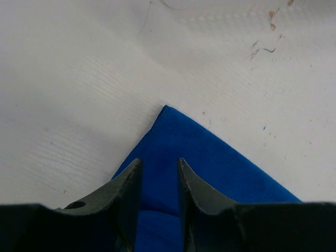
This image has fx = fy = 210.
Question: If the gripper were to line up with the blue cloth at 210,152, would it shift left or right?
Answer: Right.

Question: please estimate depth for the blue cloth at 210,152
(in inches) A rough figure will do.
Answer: 9 inches.

